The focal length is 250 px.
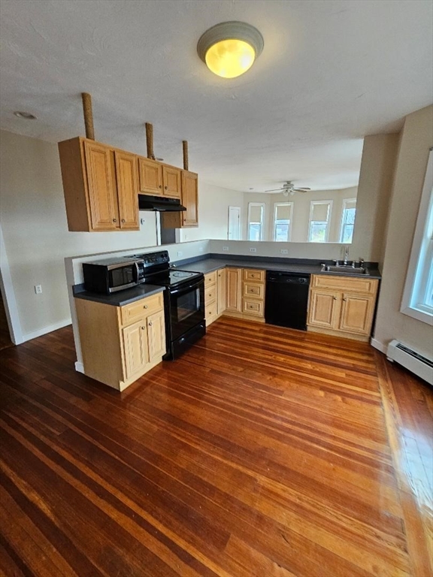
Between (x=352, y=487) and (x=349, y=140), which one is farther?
(x=349, y=140)

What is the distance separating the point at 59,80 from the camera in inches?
75.2

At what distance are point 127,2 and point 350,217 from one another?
8.52 meters

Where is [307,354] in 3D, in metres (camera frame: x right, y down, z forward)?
(1.11, 0.81, 3.07)

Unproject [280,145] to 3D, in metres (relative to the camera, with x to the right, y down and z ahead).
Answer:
(0.91, -2.03, 3.56)

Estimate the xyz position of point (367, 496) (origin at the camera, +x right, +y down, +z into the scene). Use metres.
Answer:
(0.89, 1.23, 1.49)

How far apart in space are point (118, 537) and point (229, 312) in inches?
127

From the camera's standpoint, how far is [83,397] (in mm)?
2375

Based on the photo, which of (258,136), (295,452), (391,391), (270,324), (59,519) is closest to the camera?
(59,519)

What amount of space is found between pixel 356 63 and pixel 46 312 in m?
4.39

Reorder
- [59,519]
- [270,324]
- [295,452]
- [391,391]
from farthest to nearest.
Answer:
[270,324]
[391,391]
[295,452]
[59,519]

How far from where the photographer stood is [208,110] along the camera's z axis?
7.93ft

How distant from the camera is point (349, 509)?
4.67 ft

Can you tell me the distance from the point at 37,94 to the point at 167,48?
1.30 meters

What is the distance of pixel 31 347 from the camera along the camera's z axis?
10.8 ft

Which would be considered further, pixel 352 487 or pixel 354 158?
pixel 354 158

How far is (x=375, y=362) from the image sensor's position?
291 centimetres

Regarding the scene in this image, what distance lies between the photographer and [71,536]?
4.29ft

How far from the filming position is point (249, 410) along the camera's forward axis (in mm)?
2186

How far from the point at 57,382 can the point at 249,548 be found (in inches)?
88.6

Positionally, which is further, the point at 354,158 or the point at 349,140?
the point at 354,158

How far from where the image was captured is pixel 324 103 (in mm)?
2279

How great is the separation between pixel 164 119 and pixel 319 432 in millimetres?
3245
